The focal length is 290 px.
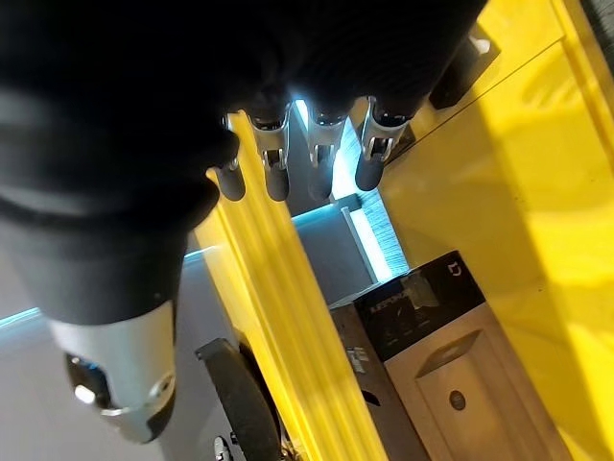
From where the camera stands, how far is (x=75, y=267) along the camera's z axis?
0.204 feet

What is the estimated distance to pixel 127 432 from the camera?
145mm

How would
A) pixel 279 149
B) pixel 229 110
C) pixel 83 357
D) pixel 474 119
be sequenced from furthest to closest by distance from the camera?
pixel 474 119 → pixel 279 149 → pixel 83 357 → pixel 229 110

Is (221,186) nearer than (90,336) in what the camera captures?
No

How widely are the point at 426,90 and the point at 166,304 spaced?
0.096 meters

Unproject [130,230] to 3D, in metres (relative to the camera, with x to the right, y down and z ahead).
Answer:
(-0.035, -0.002, 0.060)

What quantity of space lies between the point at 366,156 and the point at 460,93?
15.74 inches

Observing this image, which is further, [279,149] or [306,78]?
[279,149]

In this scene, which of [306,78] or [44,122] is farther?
[306,78]

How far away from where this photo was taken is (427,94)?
82 mm

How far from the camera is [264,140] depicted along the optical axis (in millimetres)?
129

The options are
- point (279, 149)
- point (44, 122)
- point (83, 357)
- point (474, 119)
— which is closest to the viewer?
point (44, 122)

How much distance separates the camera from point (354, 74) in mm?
68

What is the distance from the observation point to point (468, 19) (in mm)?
63

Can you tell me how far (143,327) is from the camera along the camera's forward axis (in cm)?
8.6

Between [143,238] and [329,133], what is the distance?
0.297ft

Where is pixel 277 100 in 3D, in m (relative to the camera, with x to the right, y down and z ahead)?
(-0.005, -0.037, 0.076)

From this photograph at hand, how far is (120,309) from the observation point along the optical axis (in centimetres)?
7.6

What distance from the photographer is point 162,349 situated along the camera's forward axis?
0.114 m

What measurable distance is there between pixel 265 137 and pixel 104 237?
0.278ft

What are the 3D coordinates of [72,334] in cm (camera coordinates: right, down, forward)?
(-6.1, 2.5, 7.9)
